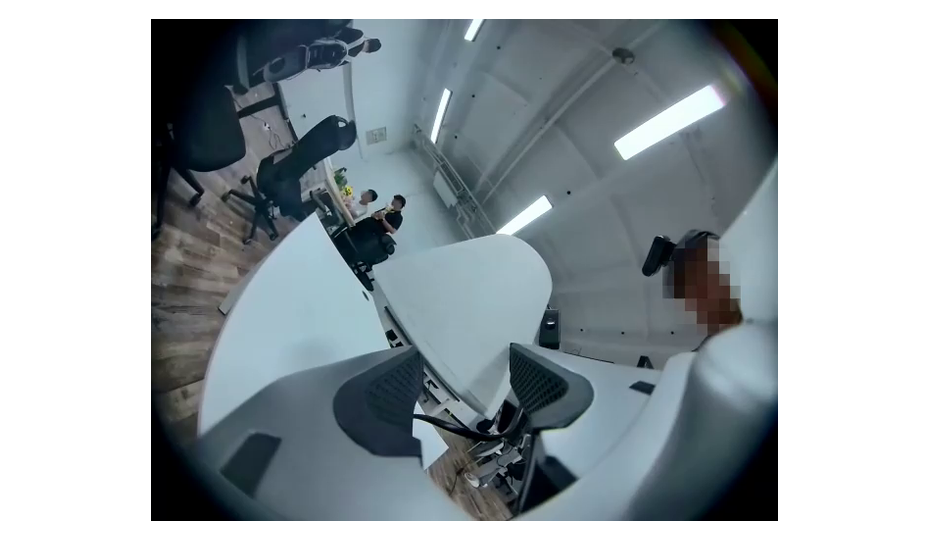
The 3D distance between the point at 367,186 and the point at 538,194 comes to 3.79 meters.
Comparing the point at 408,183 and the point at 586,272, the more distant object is the point at 408,183.
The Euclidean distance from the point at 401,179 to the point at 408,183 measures 0.21 meters.
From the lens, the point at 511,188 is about 2.66 meters away.
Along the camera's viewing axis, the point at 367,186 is 2.89 meters out.
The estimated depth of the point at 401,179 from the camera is 3.27 meters.
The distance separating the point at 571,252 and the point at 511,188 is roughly 1.73 meters.
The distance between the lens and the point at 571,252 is 2.46 meters.
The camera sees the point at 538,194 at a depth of 2.33 meters.
